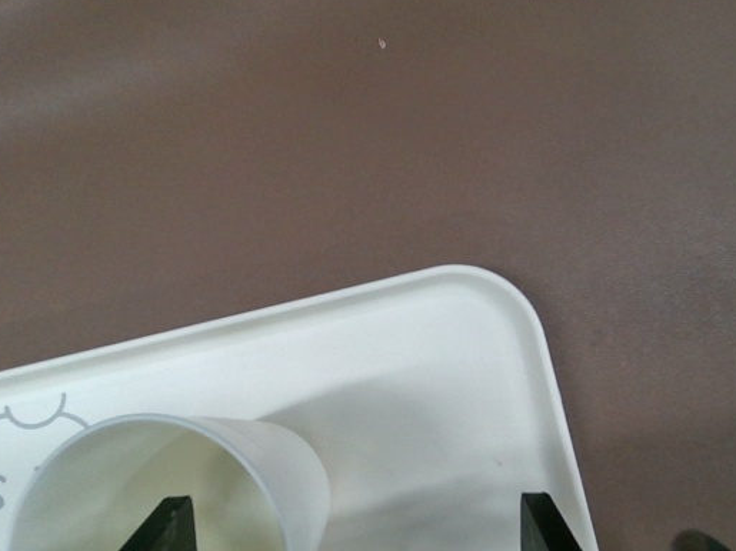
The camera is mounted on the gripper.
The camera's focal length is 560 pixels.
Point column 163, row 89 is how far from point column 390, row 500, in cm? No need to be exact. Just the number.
20

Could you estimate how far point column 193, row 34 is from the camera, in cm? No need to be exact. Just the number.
26

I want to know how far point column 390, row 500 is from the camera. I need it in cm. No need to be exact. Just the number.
21

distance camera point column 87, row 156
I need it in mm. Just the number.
257

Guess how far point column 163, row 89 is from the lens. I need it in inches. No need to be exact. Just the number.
10

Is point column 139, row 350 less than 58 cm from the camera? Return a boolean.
true

